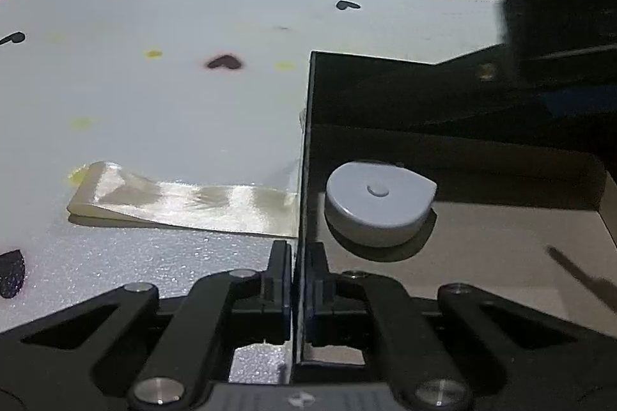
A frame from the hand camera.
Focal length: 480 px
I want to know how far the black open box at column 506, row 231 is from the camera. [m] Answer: 0.246
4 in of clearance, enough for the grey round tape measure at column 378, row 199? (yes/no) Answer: Yes.
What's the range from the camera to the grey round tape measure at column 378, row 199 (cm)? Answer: 23.5
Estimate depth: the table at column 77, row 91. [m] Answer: 0.329
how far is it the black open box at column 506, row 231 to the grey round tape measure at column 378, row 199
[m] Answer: 0.079
